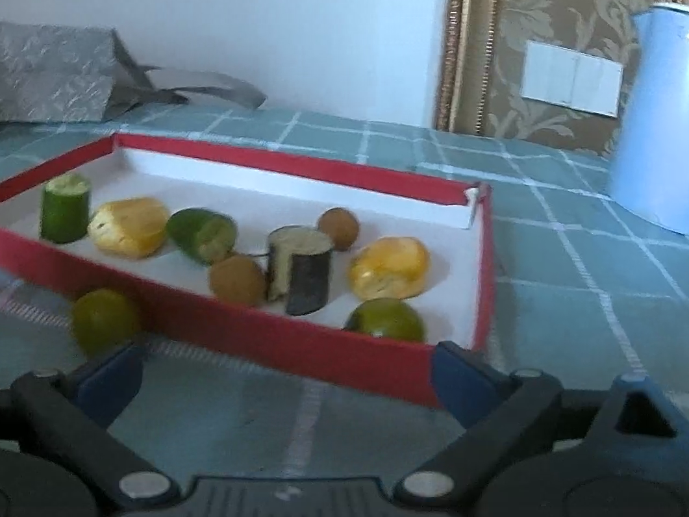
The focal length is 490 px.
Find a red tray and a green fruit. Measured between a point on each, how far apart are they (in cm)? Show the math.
Red tray: at (295, 345), depth: about 19.8 cm
Green fruit: at (204, 234), depth: about 27.6 cm
Offset across the image: about 6.8 cm
Depth offset = 27.6 - 19.8 = 7.8 cm
Straight-line distance = sqrt(offset across the image^2 + depth offset^2) = sqrt(6.8^2 + 7.8^2) = 10.3 cm
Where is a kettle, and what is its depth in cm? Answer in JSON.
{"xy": [677, 172], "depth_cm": 37.4}
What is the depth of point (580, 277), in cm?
29.8
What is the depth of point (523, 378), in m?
0.085
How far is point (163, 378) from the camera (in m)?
0.203
